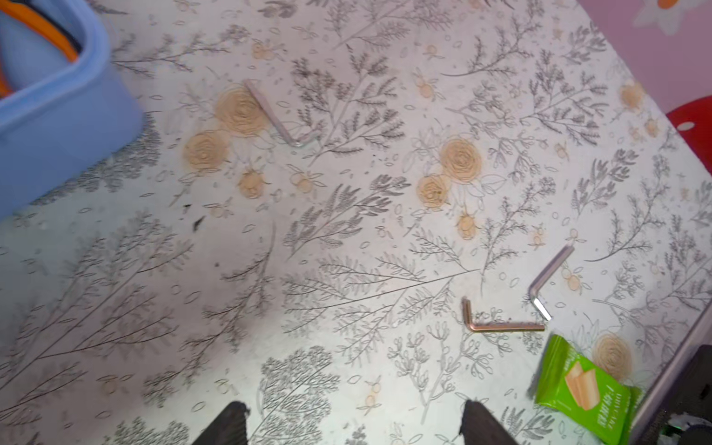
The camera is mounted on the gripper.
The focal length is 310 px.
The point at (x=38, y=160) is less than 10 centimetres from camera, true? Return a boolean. false
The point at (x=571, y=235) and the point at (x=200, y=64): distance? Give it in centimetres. 33.9 centimetres
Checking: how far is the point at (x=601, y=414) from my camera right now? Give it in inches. 9.0 inches
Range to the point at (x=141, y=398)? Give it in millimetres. 185 millimetres
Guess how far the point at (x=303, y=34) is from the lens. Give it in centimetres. 27.3 centimetres
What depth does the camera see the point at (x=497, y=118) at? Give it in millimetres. 294 millimetres
